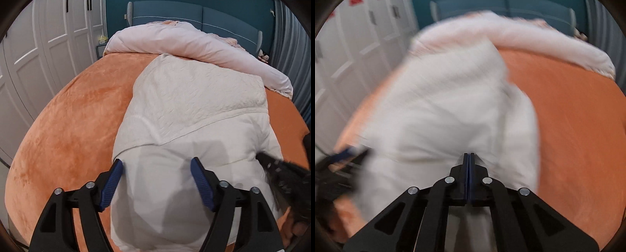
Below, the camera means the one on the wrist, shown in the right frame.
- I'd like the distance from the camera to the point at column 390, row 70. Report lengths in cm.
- 110.0 cm
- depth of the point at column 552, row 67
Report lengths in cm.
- 38.1 cm
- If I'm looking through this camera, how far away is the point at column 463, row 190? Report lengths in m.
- 0.073 m
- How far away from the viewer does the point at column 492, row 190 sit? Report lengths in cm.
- 7.0 cm
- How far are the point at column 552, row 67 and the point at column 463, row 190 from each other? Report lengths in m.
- 0.562 m
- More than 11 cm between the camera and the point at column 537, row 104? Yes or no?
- yes
